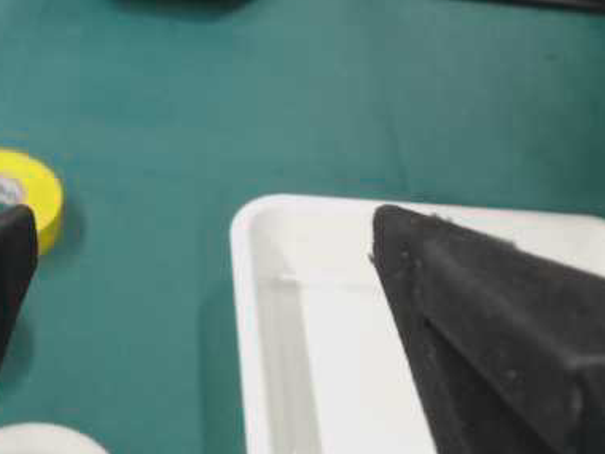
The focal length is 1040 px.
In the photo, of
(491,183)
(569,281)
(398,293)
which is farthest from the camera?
(491,183)

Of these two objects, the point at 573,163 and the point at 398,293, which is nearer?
the point at 398,293

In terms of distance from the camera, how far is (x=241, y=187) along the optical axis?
58.1cm

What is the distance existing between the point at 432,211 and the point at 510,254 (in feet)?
1.362

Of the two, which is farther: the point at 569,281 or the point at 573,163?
the point at 573,163

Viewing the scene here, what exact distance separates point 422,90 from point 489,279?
0.588 metres

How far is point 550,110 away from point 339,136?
0.512ft

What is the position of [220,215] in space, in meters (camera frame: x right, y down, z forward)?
(-0.044, -0.006, 0.560)

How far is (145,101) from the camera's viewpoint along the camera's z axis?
62.8 centimetres

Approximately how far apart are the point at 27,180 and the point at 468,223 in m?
0.227

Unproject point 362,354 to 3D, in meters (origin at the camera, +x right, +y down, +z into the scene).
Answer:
(0.028, 0.061, 0.499)

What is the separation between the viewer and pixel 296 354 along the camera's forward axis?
49.2 centimetres

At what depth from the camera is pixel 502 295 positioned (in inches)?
4.22

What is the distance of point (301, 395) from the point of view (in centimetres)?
47.3

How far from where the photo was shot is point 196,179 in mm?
580

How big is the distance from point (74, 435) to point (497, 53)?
1.487 feet

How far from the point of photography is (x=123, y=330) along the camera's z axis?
485mm

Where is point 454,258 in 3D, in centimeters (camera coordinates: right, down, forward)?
(1.7, 0.4, 12.1)

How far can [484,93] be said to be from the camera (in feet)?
2.294

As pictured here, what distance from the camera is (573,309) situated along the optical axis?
0.103 m

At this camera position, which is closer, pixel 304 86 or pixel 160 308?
pixel 160 308

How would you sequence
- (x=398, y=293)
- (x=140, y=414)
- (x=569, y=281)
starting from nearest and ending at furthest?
(x=569, y=281) → (x=398, y=293) → (x=140, y=414)

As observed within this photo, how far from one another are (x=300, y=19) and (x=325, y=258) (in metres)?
0.261
